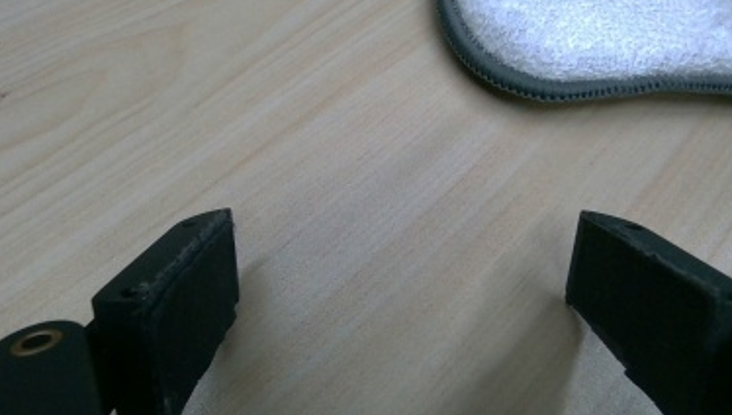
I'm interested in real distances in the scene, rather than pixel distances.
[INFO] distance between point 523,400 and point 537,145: 71 mm
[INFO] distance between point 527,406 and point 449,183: 59 mm
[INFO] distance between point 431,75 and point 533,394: 98 mm
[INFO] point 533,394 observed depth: 95 mm
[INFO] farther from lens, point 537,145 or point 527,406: point 537,145
